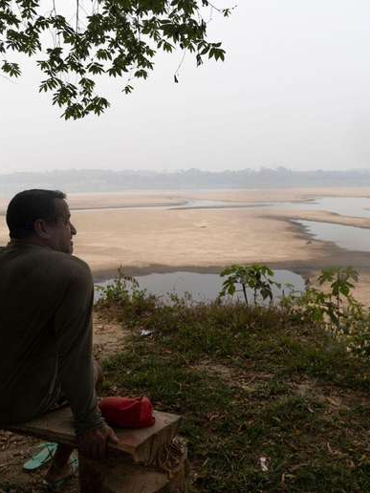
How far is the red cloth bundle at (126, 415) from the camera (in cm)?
227.0
